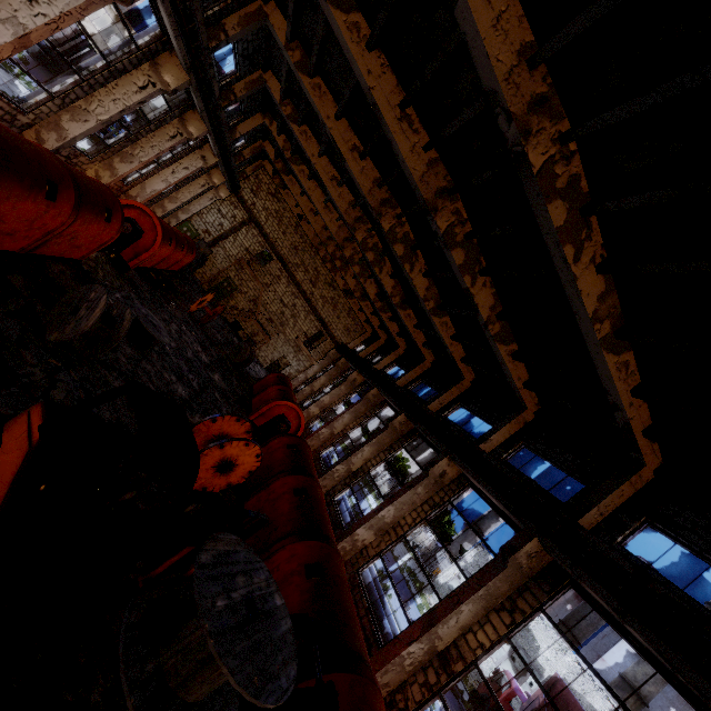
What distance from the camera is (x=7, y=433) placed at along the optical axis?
452 centimetres

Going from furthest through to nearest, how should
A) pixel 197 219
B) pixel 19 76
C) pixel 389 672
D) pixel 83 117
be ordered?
pixel 197 219 > pixel 19 76 > pixel 83 117 > pixel 389 672

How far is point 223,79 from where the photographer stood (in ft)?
53.2

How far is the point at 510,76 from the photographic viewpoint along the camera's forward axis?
21.6ft

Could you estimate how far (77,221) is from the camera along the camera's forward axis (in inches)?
357

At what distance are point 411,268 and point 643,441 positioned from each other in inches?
416

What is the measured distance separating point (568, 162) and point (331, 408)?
20778 millimetres

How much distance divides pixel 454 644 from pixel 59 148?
19.7 m

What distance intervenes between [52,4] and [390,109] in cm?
832

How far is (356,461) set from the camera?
57.4 feet

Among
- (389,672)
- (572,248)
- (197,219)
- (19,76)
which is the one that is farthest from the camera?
(197,219)

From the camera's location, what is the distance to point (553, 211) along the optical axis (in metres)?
7.36

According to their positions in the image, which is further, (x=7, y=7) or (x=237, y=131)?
(x=237, y=131)

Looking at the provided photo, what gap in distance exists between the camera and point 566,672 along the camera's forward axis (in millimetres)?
25375

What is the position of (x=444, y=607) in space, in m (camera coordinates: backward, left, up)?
(-9.08, -2.28, -6.43)

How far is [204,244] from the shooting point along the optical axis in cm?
2980

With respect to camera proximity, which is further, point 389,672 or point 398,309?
point 398,309

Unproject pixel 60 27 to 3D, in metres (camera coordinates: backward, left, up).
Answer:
(-8.49, 7.05, 7.84)

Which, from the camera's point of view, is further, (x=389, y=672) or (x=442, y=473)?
(x=442, y=473)

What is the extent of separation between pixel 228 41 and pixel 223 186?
1771cm

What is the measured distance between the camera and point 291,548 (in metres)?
8.25

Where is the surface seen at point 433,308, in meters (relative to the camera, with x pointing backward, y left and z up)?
(-16.91, -3.72, 2.25)

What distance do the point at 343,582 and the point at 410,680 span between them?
3667 millimetres
